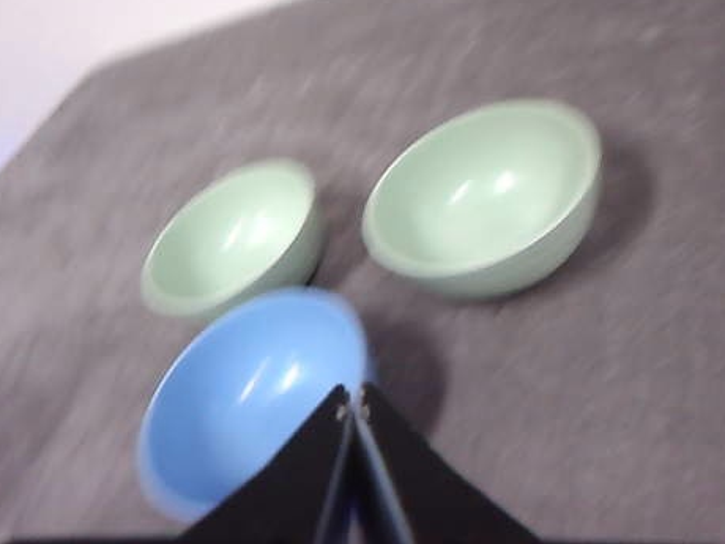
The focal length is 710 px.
Input: What's the distance to the blue bowl at (251, 398) from the camera position in mm?
Output: 431 millimetres
Input: How much more distant than the spot at pixel (565, 248) is the spot at pixel (572, 13) in mm?
Output: 199 millimetres
Input: how far apart the spot at pixel (639, 540) and the blue bowl at (251, 398)
Report lengths in mm.
Output: 229 millimetres
Input: If you stretched a string from the spot at pixel (618, 109) straight to the spot at pixel (11, 81), how long would it be in mm?
Output: 960 millimetres
Input: Measure the straight-line distance from the spot at pixel (565, 248) to the spot at pixel (161, 213). Report lengths in mm.
Output: 422 millimetres
